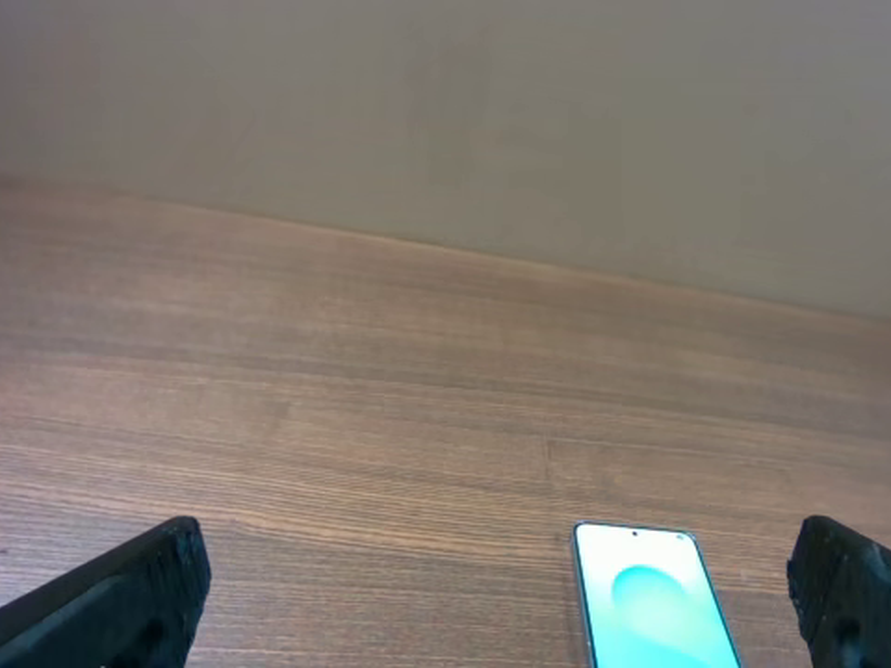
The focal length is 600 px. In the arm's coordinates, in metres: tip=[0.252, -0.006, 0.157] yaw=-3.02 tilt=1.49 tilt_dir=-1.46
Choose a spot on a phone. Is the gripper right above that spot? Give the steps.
Phone: at (654, 618)
Spot straight below the gripper: below the picture
Error right in the picture ≈ 0.107 m
Error up in the picture ≈ 0.113 m
Picture right, in the arm's axes = (cos(yaw), sin(yaw)) = (cos(-3.02), sin(-3.02)) = (-0.993, -0.121)
Picture up, in the arm's axes = (-sin(yaw), cos(yaw)) = (0.121, -0.993)
Move = error right × picture right + error up × picture up = 0.107 × (-0.993, -0.121) + 0.113 × (0.121, -0.993) = (-0.093, -0.125) m
New position = tip + move = (0.252, -0.006) + (-0.093, -0.125) = (0.159, -0.131) m
Length of the move = √((-0.093)² + (-0.125)²) = 0.156 m
Lined up (within 0.02 m)? 0.156 ≥ 0.02, so no
